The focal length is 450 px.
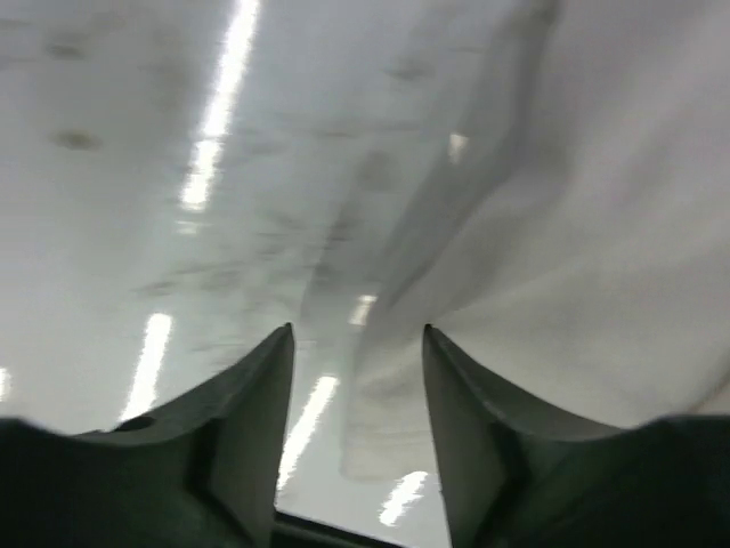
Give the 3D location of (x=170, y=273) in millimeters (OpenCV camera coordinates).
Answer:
(-68, -1, 158)

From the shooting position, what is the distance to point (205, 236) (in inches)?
5.95

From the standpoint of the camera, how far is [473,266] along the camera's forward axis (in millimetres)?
155

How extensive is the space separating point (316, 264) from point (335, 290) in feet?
0.040

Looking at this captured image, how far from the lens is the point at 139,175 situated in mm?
142

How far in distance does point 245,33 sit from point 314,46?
0.019m

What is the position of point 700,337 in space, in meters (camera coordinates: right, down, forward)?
(0.128, 0.023, 0.167)

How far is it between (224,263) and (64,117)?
0.212ft

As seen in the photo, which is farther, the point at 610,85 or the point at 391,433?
the point at 391,433

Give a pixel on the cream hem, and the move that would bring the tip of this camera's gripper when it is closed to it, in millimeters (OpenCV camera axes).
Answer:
(399, 422), offset (17, 42, 39)

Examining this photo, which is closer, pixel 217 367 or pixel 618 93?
pixel 618 93

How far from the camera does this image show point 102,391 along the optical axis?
183mm

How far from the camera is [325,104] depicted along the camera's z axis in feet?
0.431

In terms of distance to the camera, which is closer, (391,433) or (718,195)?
(718,195)

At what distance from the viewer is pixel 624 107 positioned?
0.428 ft

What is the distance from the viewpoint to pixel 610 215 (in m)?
0.145

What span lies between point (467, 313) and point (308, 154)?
0.079 m

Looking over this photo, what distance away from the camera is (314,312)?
0.538 feet
